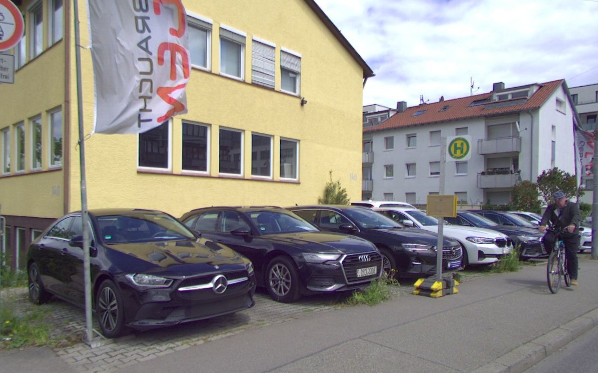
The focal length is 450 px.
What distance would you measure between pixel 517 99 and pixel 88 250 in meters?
40.2

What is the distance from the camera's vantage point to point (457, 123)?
41094mm

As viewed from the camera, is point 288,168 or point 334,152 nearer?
point 288,168

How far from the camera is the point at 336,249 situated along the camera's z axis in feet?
21.4

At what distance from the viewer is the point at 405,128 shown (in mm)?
44370

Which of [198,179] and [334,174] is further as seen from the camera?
[334,174]

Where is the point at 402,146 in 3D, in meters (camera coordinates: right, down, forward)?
(9.79, -3.64, 44.50)

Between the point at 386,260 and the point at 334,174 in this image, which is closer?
the point at 386,260

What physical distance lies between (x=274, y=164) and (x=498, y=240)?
8.92 m

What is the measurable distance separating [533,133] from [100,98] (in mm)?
38050

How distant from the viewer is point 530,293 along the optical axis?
7.81m

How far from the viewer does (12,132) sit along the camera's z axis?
14289 millimetres

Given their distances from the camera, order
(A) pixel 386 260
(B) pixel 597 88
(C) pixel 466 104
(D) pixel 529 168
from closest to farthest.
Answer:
(A) pixel 386 260
(D) pixel 529 168
(C) pixel 466 104
(B) pixel 597 88

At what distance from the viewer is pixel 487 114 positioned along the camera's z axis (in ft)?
130

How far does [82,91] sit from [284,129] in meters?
13.1

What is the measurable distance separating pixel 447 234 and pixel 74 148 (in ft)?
30.1

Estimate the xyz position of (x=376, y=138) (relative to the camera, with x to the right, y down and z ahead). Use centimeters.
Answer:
(765, -461, 4655)

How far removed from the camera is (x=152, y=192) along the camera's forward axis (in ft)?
42.5

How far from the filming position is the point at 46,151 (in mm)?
12301

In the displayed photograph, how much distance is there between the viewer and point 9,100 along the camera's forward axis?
14526mm

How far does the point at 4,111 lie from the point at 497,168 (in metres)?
34.6

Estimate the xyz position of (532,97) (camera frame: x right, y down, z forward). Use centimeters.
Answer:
(1844, -676, 3848)

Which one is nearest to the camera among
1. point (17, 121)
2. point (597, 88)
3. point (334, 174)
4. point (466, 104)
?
point (17, 121)
